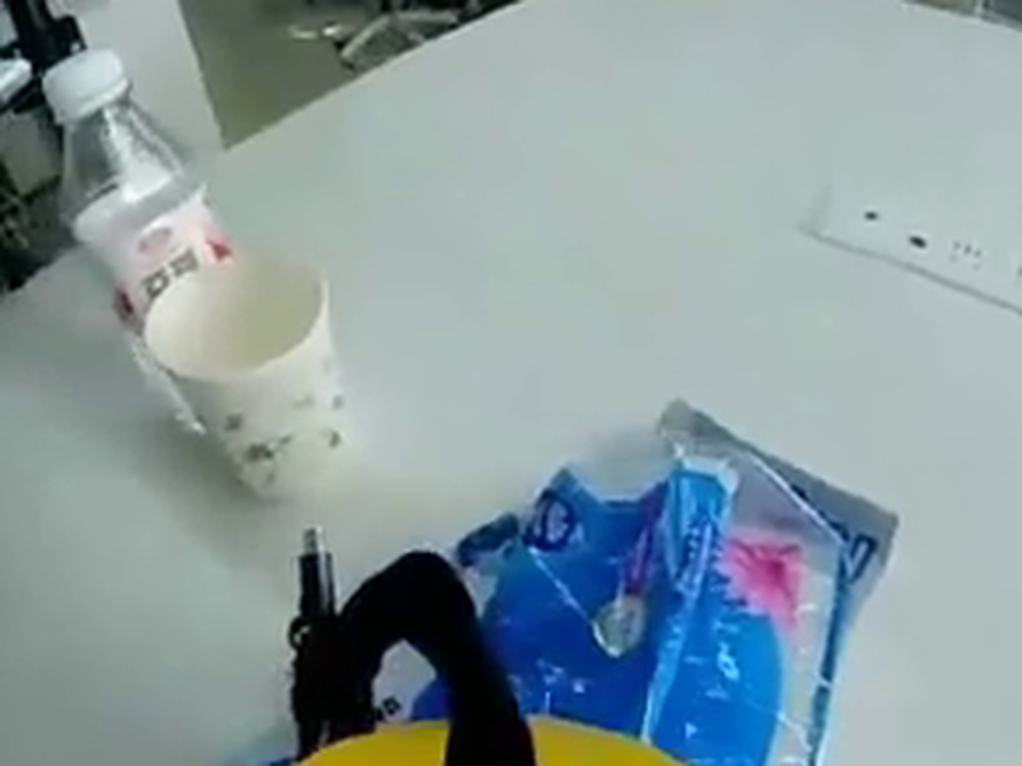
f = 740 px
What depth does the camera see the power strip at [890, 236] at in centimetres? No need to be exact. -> around 36 centimeters
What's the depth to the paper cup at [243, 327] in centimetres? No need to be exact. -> around 28 centimeters
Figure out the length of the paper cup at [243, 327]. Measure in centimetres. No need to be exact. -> around 9 centimeters
